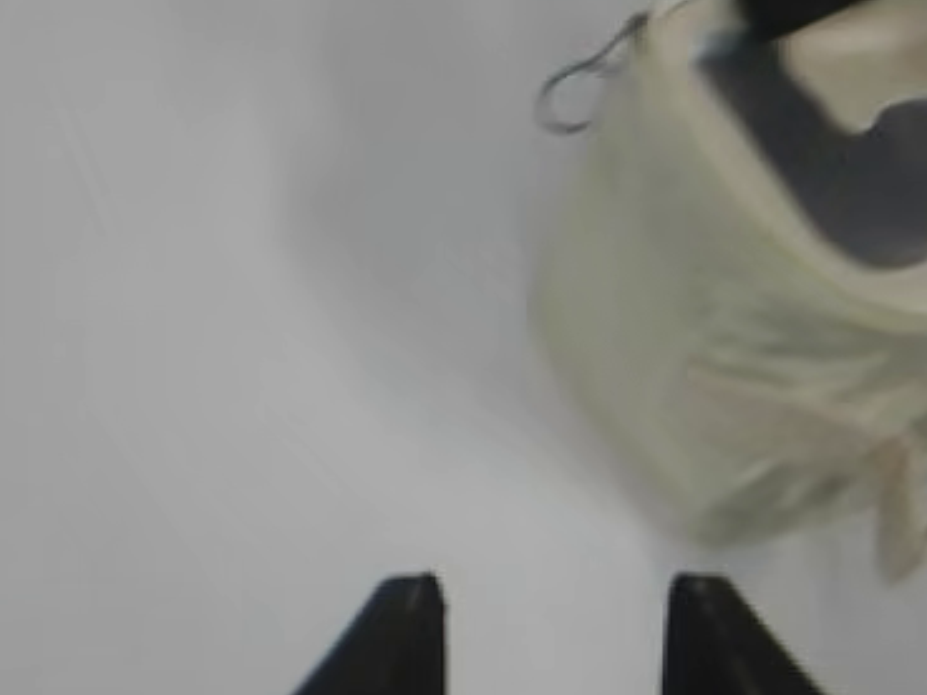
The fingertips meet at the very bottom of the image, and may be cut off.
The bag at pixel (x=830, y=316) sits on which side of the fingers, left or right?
right

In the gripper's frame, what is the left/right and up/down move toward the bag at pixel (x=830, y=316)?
right: 2.8 in, down: 1.3 in

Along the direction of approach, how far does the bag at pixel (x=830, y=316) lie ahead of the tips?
7.6 in

